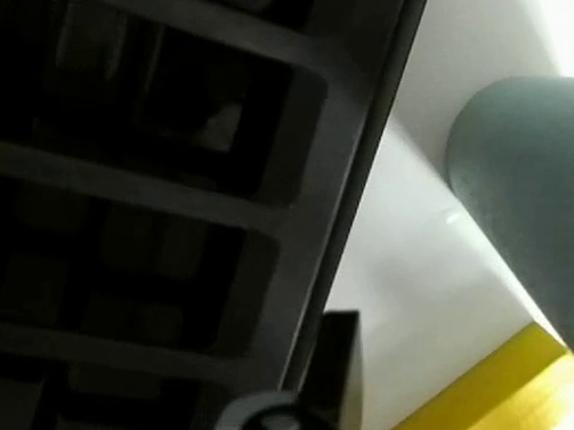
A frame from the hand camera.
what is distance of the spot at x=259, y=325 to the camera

around 26.7 cm

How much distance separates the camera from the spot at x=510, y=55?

around 29.2 cm

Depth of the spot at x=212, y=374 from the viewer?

around 26.8 cm

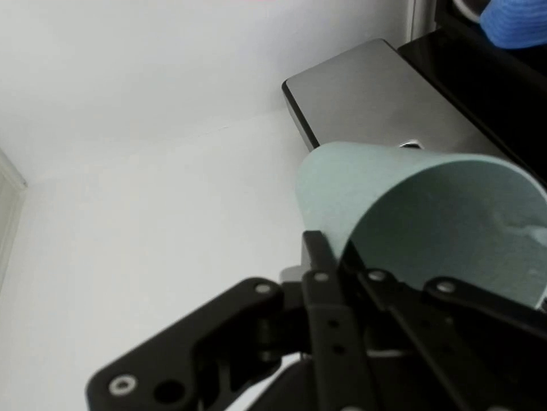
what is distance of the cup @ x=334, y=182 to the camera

around 18.2 cm

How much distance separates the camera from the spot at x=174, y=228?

around 62.0 cm

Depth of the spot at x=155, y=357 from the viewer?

around 9.0 cm

